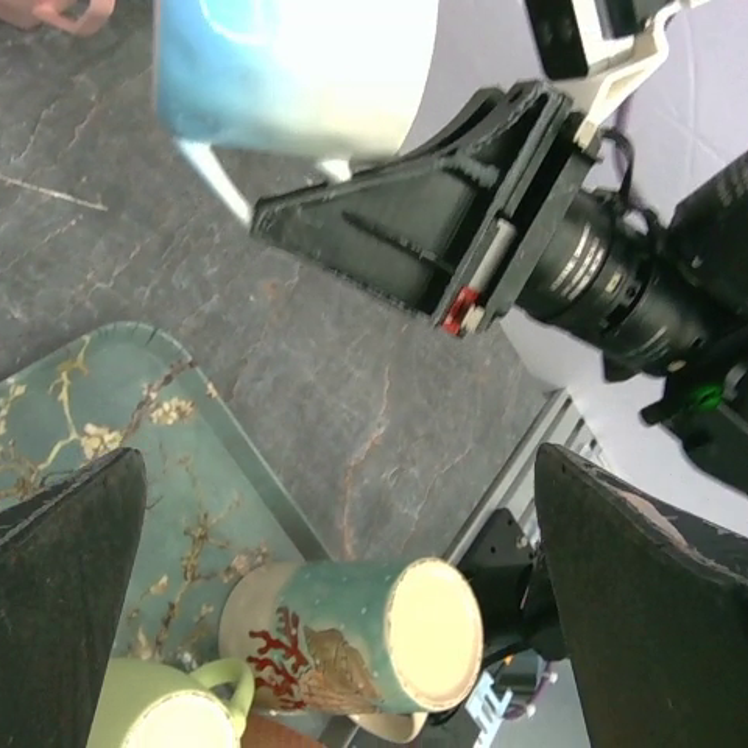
camera-relative depth of the blue-white mug seen at (292, 77) versus the teal coral-print mug seen at (356, 635): farther or closer? Answer in JSON.
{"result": "closer"}
Toward the blue-white mug seen at (292, 77): must the green mug seen at (158, 705) shift left or right in the frame? Answer in JSON.
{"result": "right"}
The teal coral-print mug seen at (356, 635) is the destination. Which way should the green mug seen at (158, 705) be pushed: left or right? Answer in JSON.
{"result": "right"}
